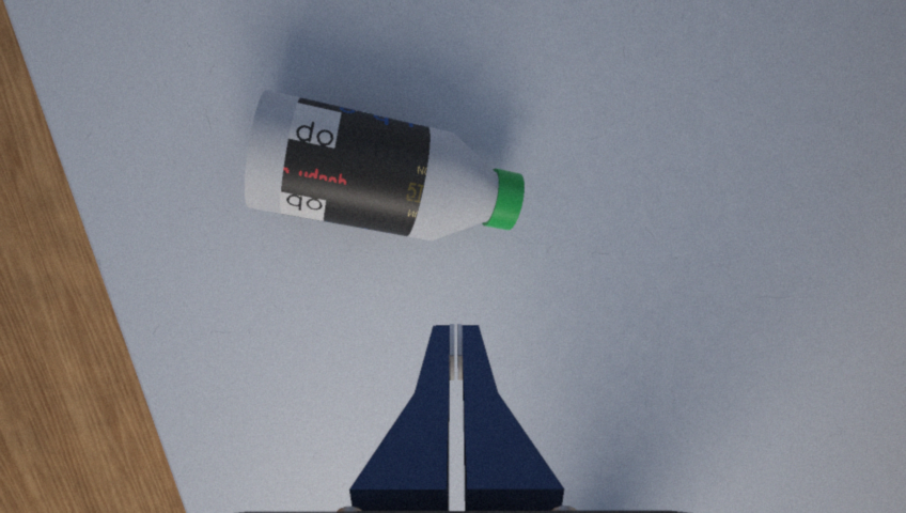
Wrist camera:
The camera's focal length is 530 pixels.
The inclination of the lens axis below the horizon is 72°.
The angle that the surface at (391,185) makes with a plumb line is 87°.
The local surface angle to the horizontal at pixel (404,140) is 44°.
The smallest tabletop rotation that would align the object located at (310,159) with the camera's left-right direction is 13°.
